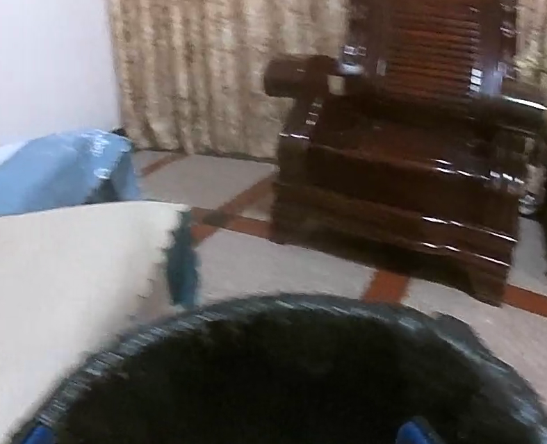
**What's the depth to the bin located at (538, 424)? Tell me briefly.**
About 200 mm from the camera.

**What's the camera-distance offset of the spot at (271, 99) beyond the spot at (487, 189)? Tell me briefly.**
By about 1145 mm.

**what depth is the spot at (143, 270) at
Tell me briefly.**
That's 469 mm.

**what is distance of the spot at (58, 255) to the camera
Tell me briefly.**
The camera is 470 mm from the spot at (58, 255).

